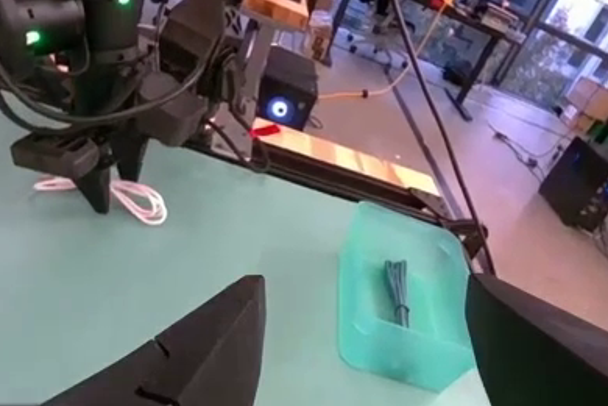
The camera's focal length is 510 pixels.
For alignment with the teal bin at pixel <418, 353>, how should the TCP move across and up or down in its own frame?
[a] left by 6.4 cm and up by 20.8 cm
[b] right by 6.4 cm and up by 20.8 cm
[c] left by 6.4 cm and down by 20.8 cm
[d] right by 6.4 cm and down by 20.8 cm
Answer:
d
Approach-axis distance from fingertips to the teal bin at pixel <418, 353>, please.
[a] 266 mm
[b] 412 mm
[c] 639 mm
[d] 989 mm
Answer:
a
